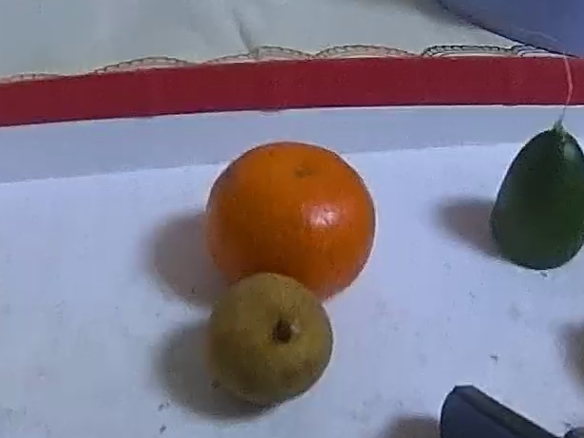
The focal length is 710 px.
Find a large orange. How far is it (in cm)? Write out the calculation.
Pixel: (289, 207)
Edge pixels: (208, 202), (375, 232)
Size in pixels = sqrt((375 - 208)^2 + (232 - 202)^2) = 170 px
True size ≈ 4.2 cm
Depth = focal length * true size / size in pixels = 710 * 4.2 / 170 = 17.5 cm
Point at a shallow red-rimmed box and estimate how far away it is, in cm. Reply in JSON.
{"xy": [73, 186], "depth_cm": 22.5}
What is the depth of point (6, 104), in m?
0.217
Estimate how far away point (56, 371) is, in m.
0.167
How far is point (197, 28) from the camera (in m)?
0.331
